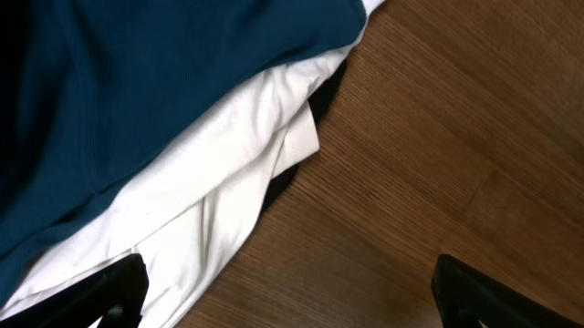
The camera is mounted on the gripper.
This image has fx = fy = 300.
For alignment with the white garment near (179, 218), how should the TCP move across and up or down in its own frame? Move the gripper 6.3 cm left and 2.8 cm down.
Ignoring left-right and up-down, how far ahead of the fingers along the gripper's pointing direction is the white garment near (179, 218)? 6.5 cm more.
